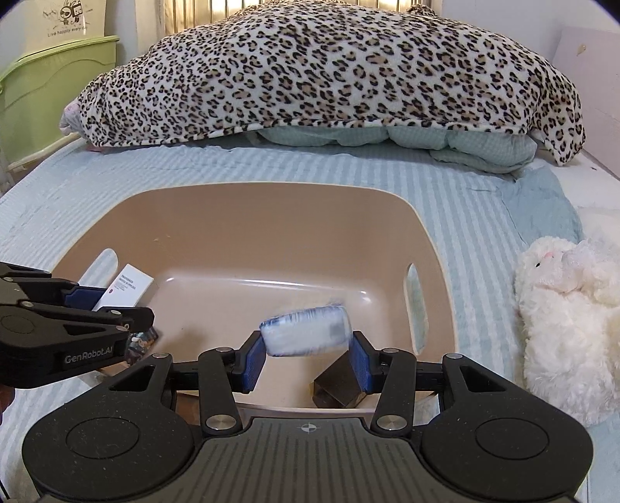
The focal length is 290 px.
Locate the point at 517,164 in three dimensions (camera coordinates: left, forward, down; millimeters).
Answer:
(-504, 529, -260)

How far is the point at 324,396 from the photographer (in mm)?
202

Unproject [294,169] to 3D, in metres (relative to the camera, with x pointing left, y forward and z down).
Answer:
(0.026, 0.534, -0.197)

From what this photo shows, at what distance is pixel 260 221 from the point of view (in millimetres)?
283

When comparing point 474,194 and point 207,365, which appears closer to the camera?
point 207,365

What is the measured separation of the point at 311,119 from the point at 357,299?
439mm

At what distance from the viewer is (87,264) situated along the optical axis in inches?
8.52

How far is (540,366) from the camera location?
0.17 meters

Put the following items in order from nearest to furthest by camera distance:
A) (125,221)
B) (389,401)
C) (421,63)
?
(389,401)
(125,221)
(421,63)

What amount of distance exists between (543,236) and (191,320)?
1.851 feet

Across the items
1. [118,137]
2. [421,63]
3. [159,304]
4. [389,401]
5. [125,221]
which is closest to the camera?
[389,401]

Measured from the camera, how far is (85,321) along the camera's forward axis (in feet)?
0.38

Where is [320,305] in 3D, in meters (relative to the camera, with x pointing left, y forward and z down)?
(-0.013, 0.296, 0.035)

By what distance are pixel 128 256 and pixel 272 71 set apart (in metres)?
0.47

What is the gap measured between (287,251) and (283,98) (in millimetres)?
415

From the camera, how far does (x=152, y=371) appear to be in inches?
3.13

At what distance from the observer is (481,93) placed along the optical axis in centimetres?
42.4

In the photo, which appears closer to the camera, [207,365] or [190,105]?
[207,365]

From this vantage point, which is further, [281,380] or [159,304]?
[159,304]

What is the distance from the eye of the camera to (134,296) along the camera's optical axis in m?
0.18

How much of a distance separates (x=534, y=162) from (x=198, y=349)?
31.32 inches

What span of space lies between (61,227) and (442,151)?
84.5 centimetres

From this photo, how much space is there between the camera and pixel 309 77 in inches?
19.30
